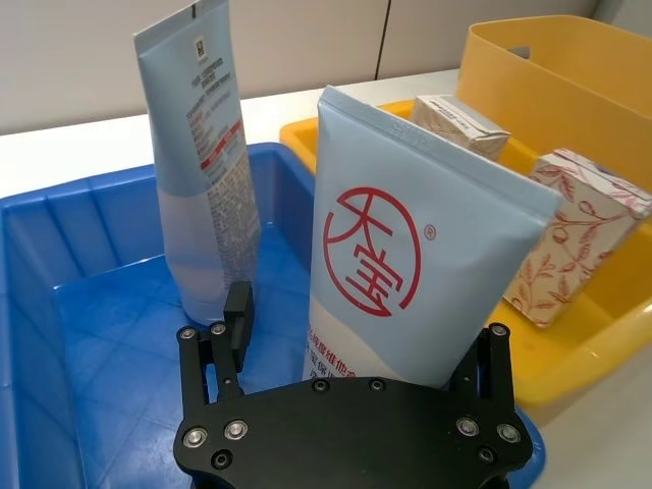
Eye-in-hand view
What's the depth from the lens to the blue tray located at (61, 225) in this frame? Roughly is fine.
9 inches
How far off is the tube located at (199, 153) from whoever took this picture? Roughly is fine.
6 inches
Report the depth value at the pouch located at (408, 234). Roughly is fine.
4 inches
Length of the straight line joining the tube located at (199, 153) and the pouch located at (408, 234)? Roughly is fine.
4 inches
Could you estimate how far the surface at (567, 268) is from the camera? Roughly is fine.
10 inches
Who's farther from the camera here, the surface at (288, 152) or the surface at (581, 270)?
The surface at (288, 152)
